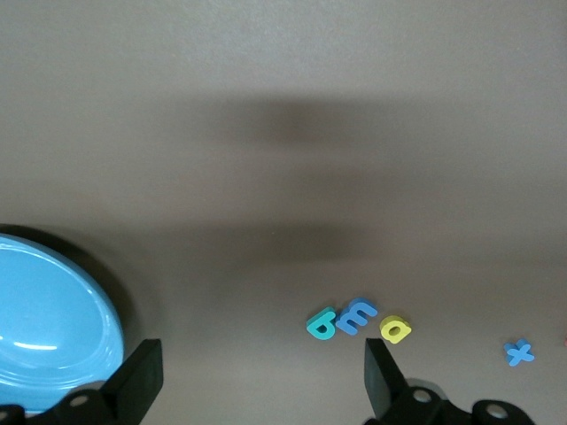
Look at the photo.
Horizontally, the blue plate near [43, 327] is offset from the gripper to the left.
Counting only the direction the gripper points, the blue plate near [43, 327] is ahead of the jaw tips by 15.1 cm.
